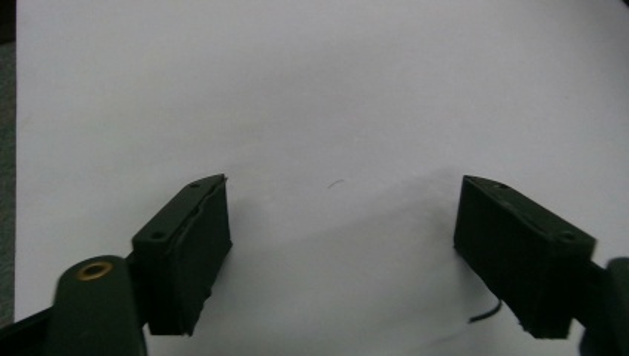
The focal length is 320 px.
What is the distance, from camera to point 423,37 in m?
0.13

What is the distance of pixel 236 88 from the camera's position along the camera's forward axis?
0.412 ft

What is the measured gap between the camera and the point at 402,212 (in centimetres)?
10.8

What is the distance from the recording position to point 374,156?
11.5 cm

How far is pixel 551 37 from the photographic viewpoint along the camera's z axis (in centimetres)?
13.1

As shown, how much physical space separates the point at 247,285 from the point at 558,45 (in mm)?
152

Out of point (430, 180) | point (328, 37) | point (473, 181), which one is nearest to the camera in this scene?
point (473, 181)

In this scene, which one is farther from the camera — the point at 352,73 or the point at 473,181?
the point at 352,73

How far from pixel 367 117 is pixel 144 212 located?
0.281ft

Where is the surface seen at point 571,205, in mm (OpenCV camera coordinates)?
(87, 9, 108)

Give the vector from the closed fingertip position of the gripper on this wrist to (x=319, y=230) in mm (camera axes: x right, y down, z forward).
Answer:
(-8, 10, -7)

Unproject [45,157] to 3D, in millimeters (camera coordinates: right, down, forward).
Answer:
(-99, -7, 117)

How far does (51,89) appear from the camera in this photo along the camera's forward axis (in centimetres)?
12.7

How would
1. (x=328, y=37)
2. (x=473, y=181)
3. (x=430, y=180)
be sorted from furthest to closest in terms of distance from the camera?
(x=328, y=37), (x=430, y=180), (x=473, y=181)

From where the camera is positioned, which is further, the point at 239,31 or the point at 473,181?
the point at 239,31

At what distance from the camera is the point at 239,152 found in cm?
11.7

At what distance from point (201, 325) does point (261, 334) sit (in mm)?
19

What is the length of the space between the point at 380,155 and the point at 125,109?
99mm

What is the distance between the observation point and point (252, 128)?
0.12m

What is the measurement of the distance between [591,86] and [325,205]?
113mm

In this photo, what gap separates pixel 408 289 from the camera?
100 mm

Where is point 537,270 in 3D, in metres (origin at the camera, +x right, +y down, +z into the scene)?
(0.043, 0.018, 0.061)

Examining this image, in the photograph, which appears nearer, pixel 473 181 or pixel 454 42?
pixel 473 181

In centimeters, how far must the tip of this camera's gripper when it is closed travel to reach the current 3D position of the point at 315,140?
2.4

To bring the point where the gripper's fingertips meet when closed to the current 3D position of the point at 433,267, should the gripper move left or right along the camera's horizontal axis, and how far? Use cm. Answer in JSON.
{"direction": "right", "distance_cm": 2.8}

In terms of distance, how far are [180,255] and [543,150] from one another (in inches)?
4.85

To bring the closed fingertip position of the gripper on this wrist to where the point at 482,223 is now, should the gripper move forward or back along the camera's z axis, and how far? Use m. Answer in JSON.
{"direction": "back", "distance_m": 0.035}
